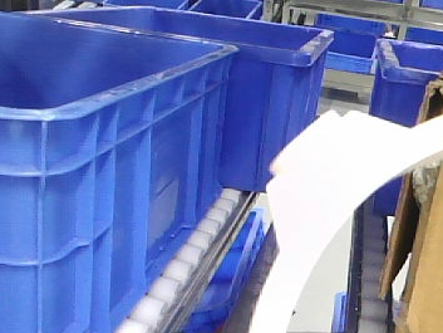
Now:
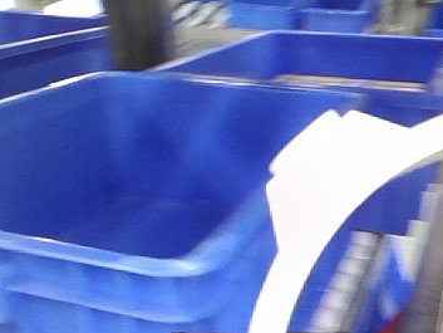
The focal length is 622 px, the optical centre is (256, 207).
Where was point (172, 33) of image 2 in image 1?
out of view
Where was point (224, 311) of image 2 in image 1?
[79, 183]
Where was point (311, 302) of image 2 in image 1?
[176, 235]
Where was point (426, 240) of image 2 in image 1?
hidden
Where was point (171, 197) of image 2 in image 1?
hidden
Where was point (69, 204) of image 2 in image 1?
out of view
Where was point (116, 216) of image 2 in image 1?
out of view
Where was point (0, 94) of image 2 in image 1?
out of view
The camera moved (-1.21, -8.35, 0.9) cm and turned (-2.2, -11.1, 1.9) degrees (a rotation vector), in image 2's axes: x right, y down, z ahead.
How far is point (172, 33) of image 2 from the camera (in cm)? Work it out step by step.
In image 1: out of view, so can't triangulate
Estimated depth ≈ 103.3 cm
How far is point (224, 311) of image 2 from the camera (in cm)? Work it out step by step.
In image 1: (79, 183)
Lens distortion: small
Corrected for the turn = (79, 183) rotated by (2.2, 11.1, -1.9) degrees = (203, 164)
Parallax in y = 164 - 311 = -147 px
Pixels from centre = 164 - 207 = -43 px
Depth = (focal length · move down - pixels from centre · move ahead) / parallax = (622 · (-8.35) - (-43) · 0.9) / (-147) = (-5193.7 - (-38.7)) / (-147) = -5155 / (-147) = 35.1 cm
